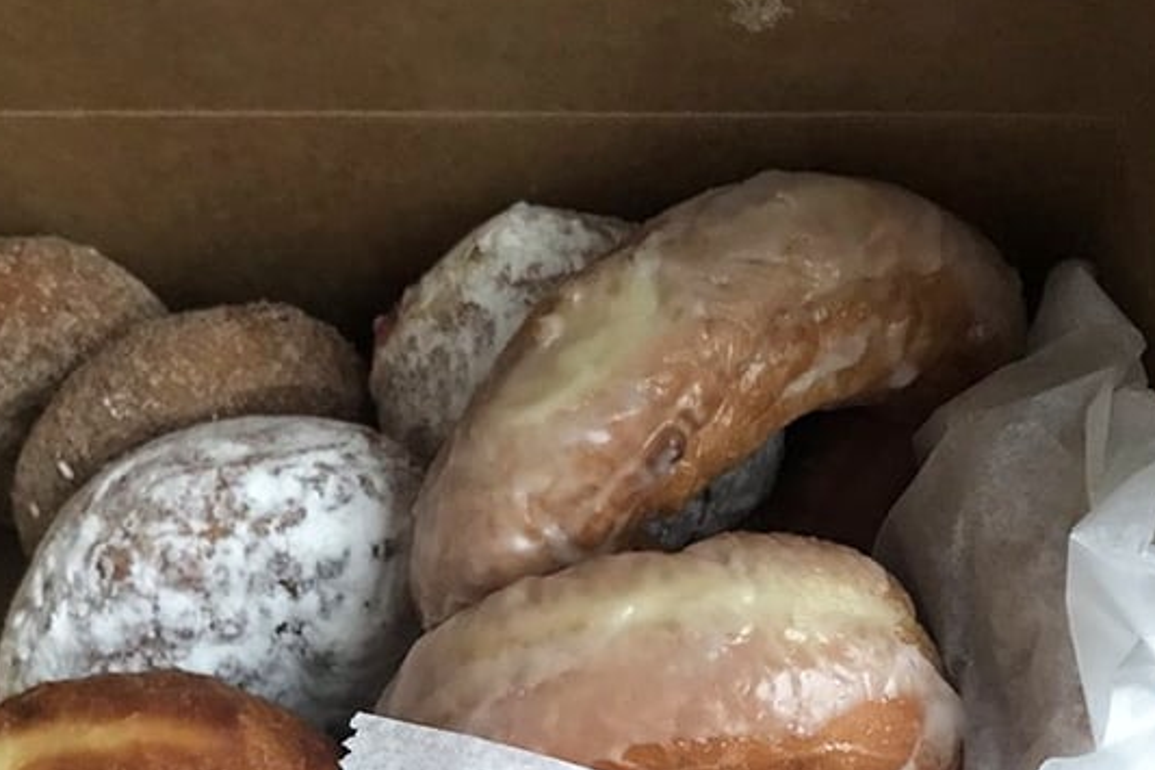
### The donut at <703, 367> and the spot at <196, 499>: distance in mm? Format: JSON
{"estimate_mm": 104}

### So how far away from us is the donut at <703, 367> in this picture in mm? Format: JSON
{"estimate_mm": 546}

### The spot at <989, 688> further away than the spot at <248, 235>? Format: JSON
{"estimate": false}

### Is the gap between the camera and the spot at <727, 22> smaller than 340 millimeters? Format: JSON
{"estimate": false}

### Work out how far the spot at <196, 499> is from the camera's viewpoint. Report lengths in mm. Format: JSON
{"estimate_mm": 576}

### How far apart are the spot at <989, 688> and the spot at <727, 22> in real space, point to point in mm? Format: JSON
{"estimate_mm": 152}

